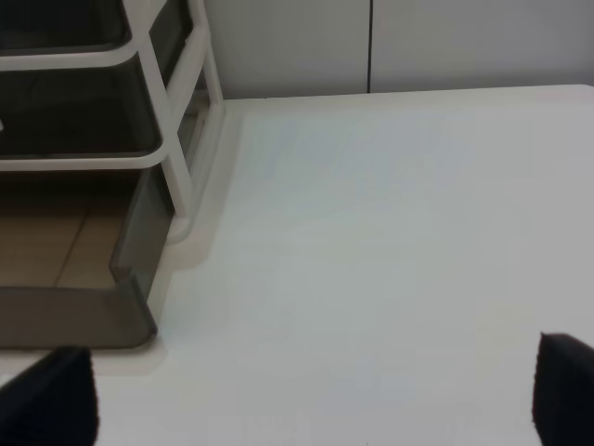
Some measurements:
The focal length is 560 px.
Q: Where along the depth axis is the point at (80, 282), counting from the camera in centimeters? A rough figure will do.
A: ~48 cm
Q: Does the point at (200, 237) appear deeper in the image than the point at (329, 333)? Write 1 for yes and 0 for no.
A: 1
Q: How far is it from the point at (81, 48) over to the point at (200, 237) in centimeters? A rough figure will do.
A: ~20 cm
